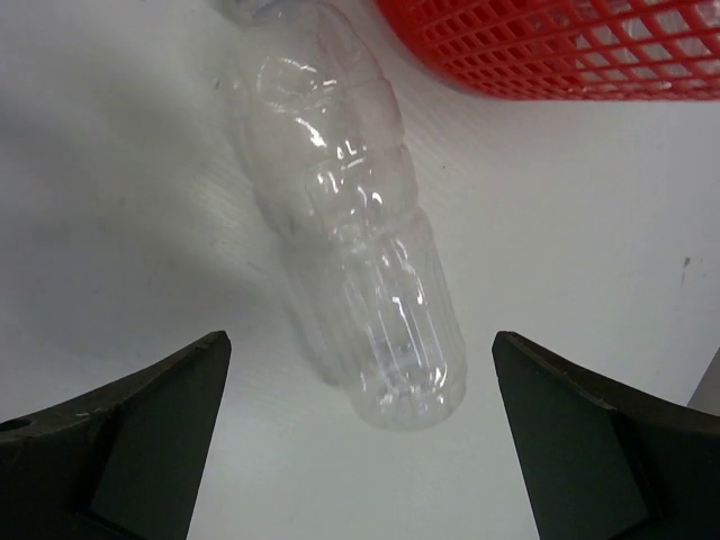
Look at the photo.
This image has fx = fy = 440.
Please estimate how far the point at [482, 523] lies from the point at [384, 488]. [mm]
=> 93 mm.
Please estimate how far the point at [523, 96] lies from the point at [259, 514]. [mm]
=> 255 mm.
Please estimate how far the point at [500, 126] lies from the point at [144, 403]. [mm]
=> 223 mm.
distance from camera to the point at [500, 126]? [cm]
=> 24.5 cm.
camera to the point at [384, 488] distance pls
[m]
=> 0.263 m.
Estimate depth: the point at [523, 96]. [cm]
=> 21.9 cm.
